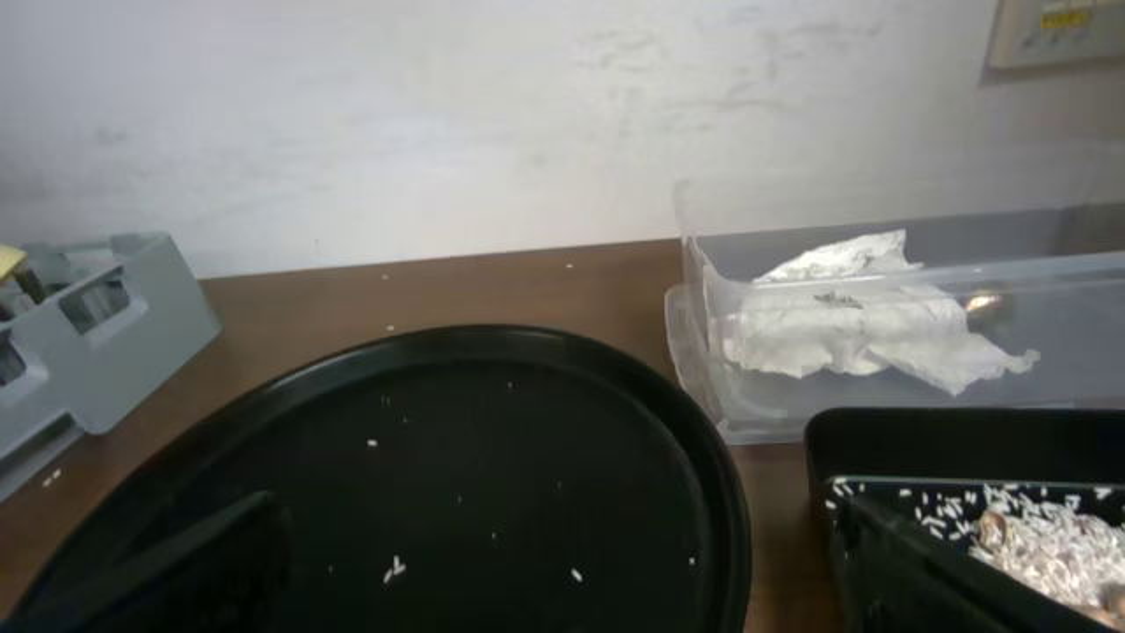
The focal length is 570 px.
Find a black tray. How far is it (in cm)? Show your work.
Position in the image: (486, 454)
Opposite edges: (131, 476), (738, 480)
Apparent size = sqrt((738 - 131)^2 + (480 - 476)^2) = 607 px
Real size: about 36.0 cm
Distance from the camera = focal length * real size / apparent size = 570 * 36.0 / 607 = 33.8 cm
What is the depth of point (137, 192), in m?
0.627
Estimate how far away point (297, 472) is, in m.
0.360
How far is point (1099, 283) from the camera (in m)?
0.273
